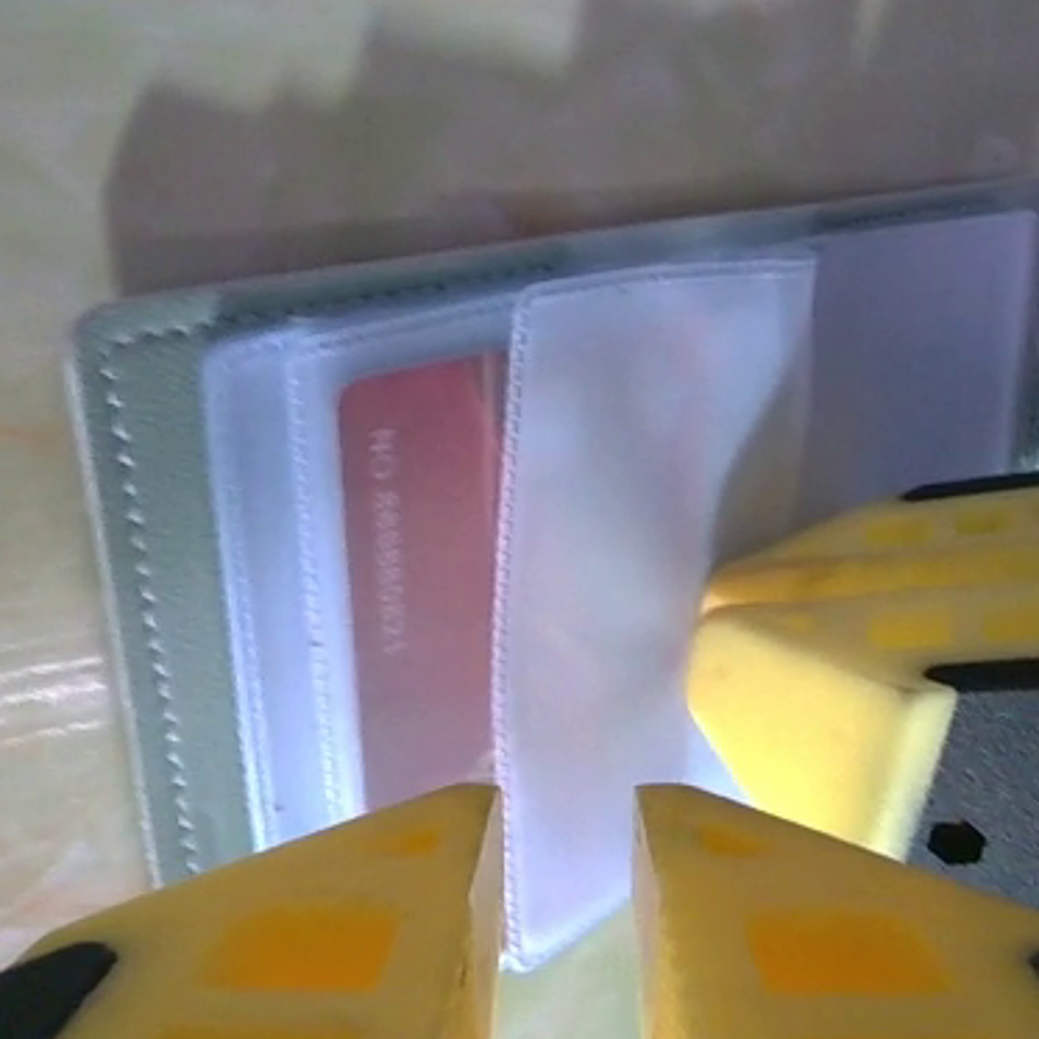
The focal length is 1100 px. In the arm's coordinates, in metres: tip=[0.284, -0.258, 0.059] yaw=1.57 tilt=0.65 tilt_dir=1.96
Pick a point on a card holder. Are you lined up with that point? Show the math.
Card holder: pixel (160, 569)
Where the gripper would land if lowered vertically: (380, 615)
Error right in the picture: about -0.023 m
Error up in the picture: about 0.010 m
Picture right, in the arm's axes = (cos(yaw), sin(yaw)) = (cos(1.57), sin(1.57)) = (0.001, 1.000)
Picture up, in the arm's axes = (-sin(yaw), cos(yaw)) = (-1.000, 0.001)
Move = error right * picture right + error up * picture up = -0.023 * (0.001, 1.000) + 0.010 * (-1.000, 0.001) = (-0.010, -0.023) m
Target = tip + move = (0.284, -0.258) + (-0.010, -0.023) = (0.274, -0.281) m
Length of the move = sqrt((-0.010)^2 + (-0.023)^2) = 0.025 m
Lined up (within 0.02 m)? 0.025 >= 0.02, so no
